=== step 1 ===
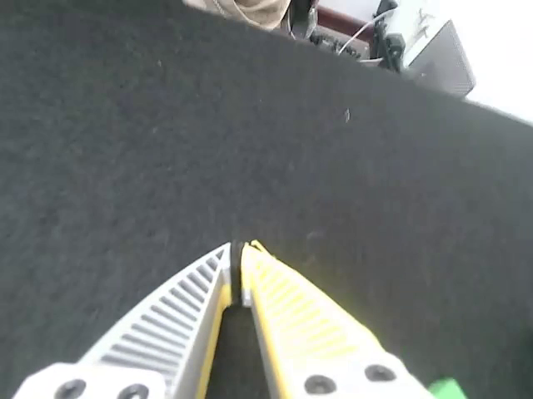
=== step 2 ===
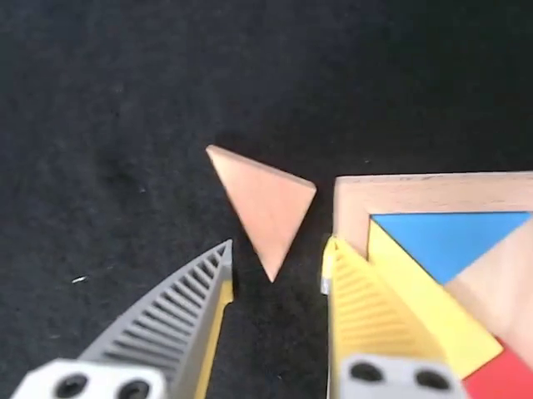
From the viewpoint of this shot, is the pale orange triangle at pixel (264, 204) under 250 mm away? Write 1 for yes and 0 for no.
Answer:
1
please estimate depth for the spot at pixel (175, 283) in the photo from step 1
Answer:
103 mm.
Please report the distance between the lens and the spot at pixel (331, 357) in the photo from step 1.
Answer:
79 mm.
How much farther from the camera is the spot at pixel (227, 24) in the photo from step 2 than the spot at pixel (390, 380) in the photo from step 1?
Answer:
33 mm.
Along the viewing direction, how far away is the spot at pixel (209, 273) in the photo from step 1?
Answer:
111 mm.
